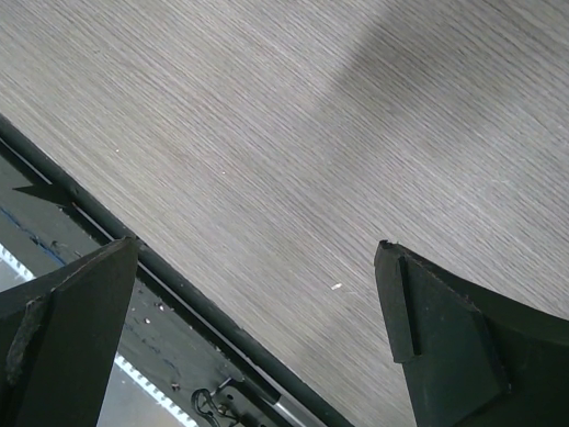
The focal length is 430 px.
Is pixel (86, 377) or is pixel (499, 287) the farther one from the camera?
Pixel (499, 287).
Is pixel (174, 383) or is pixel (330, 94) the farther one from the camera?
Pixel (174, 383).
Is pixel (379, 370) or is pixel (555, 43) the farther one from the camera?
Pixel (379, 370).
